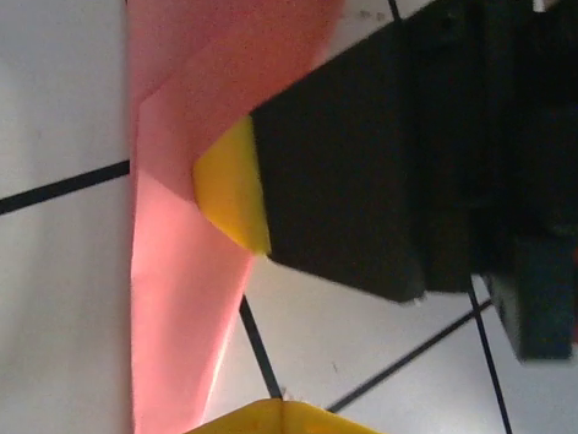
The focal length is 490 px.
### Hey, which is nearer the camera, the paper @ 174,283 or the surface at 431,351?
Should be the paper @ 174,283.

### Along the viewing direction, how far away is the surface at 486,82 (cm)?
It's 9.8 cm away.

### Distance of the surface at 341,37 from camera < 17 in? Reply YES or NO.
YES

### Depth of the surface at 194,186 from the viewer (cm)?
The depth is 14.4 cm.

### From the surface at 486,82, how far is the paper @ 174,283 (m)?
Somewhere around 0.095 m.

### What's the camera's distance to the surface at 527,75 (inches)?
I'd estimate 3.8 in.

